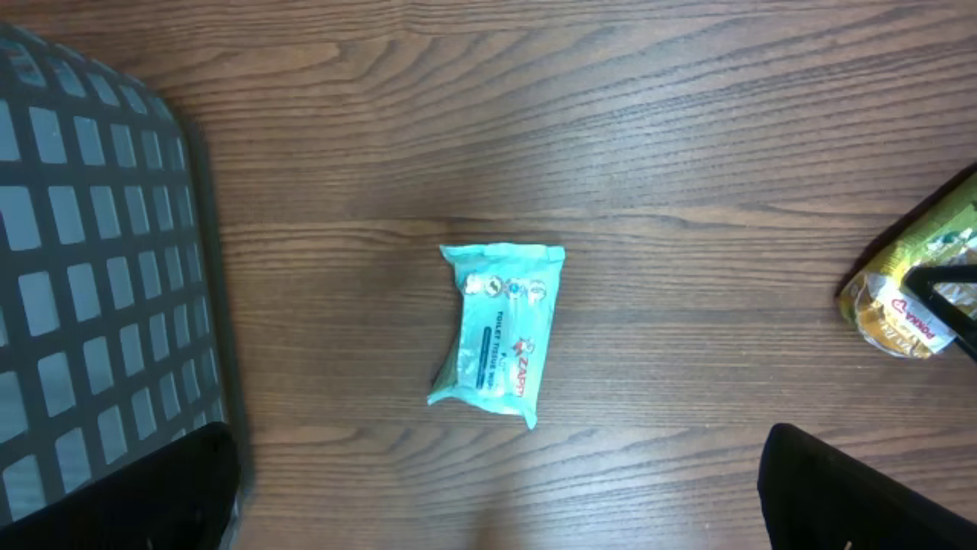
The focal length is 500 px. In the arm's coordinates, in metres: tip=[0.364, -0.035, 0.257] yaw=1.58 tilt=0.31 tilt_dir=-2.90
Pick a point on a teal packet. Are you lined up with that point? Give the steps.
Teal packet: at (507, 274)
Spot straight below the gripper: (516, 268)
Error right in the image ≈ -0.006 m
Error up in the image ≈ -0.004 m
Image right, in the arm's axes = (cos(yaw), sin(yaw)) = (cos(1.58), sin(1.58)) = (-0.009, 1.000)
Image up, in the arm's axes = (-sin(yaw), cos(yaw)) = (-1.000, -0.009)
Move = error right × image right + error up × image up = -0.006 × (-0.009, 1.000) + (-0.004) × (-1.000, -0.009) = (0.004, -0.006) m
New position = tip + move = (0.364, -0.035) + (0.004, -0.006) = (0.368, -0.041) m
Length of the move = √(0.004² + (-0.006)²) = 0.007 m
Lined up (within 0.02 m)? 0.007 < 0.02, so yes
